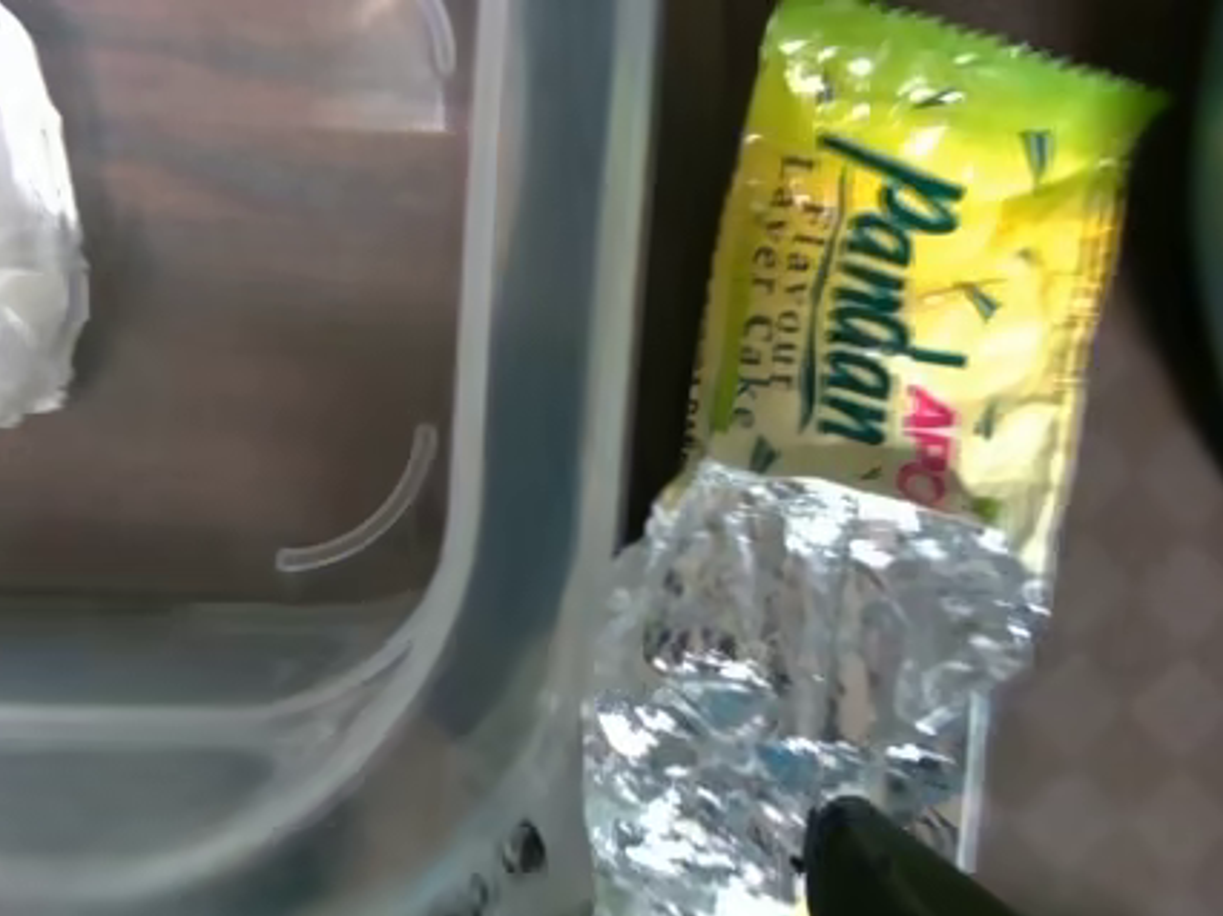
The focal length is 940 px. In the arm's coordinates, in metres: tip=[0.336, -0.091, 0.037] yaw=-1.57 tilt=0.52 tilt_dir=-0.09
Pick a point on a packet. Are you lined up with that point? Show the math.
Packet: pixel (922, 288)
Where the gripper would land: (536, 782)
Error right in the image ≈ 0.054 m
Error up in the image ≈ 0.069 m
Image right, in the arm's axes = (cos(yaw), sin(yaw)) = (cos(-1.57), sin(-1.57)) = (0.001, -1.000)
Image up, in the arm's axes = (-sin(yaw), cos(yaw)) = (1.000, 0.001)
Move = error right × image right + error up × image up = 0.054 × (0.001, -1.000) + 0.069 × (1.000, 0.001) = (0.069, -0.054) m
Goal = tip + move = (0.336, -0.091) + (0.069, -0.054) = (0.405, -0.145) m
Length of the move = √(0.069² + (-0.054)²) = 0.088 m
Lined up (within 0.02 m)? 0.088 ≥ 0.02, so no
